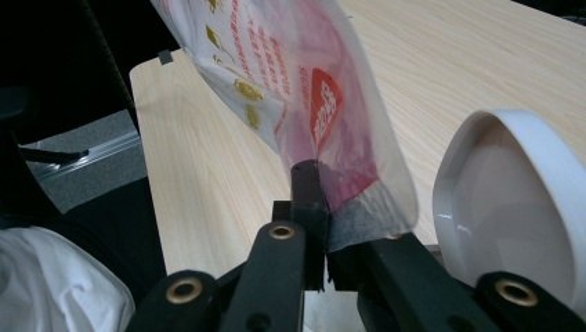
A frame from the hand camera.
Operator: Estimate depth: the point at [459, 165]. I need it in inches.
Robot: 5.1 in
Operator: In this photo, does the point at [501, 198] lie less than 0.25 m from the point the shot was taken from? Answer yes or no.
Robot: Yes
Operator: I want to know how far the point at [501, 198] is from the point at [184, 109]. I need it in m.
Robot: 0.397 m
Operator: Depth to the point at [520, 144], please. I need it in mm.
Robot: 87 mm
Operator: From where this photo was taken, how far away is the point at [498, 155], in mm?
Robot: 106 mm
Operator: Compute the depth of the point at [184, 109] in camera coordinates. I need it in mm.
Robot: 420 mm
